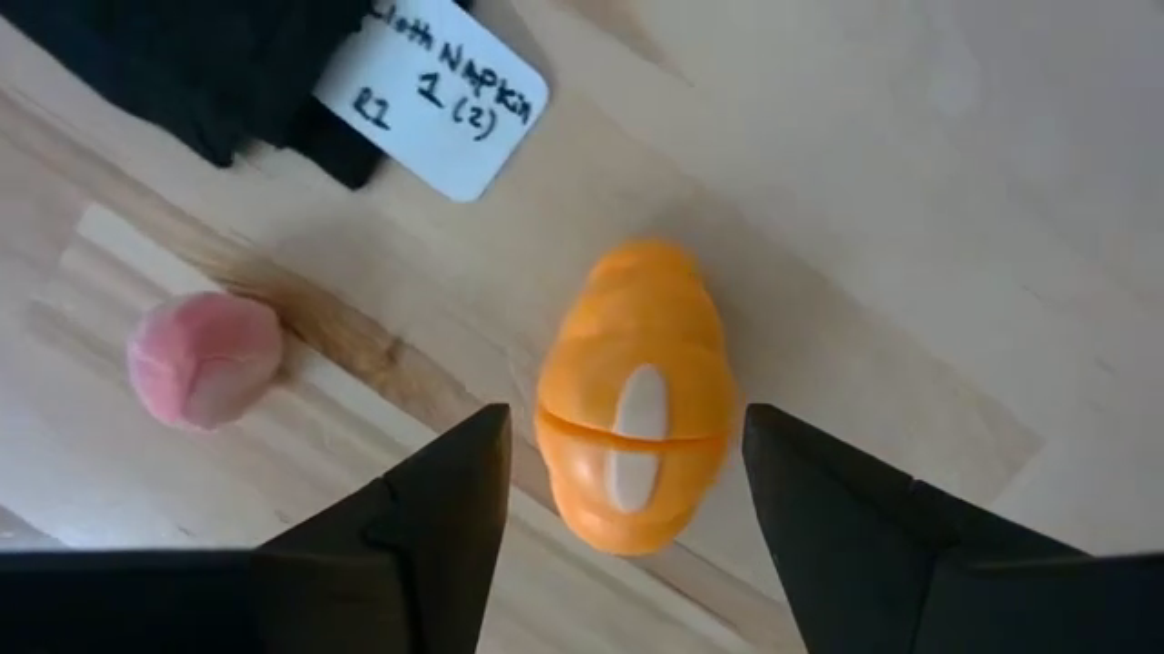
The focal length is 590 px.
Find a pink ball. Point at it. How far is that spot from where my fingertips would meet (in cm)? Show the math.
Where the fingertips would meet: at (640, 435), depth: about 11.0 cm
Pink ball: at (206, 356), depth: about 12.4 cm
Forward = object depth - fingertip depth = 12.4 - 11.0 = 1.4 cm
Right of the fingertips: about -9.0 cm
Down from the fingertips: about -1.4 cm
Total distance = sqrt(forward^2 + right^2 + down^2) = sqrt(1.4^2 + (-9.0)^2 + (-1.4)^2) = 9.2 cm
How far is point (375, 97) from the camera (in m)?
0.13
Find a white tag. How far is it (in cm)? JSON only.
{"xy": [457, 95], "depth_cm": 13.4}
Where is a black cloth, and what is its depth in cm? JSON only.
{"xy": [220, 64], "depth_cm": 13.0}
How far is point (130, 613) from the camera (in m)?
0.03
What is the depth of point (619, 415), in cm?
11.3
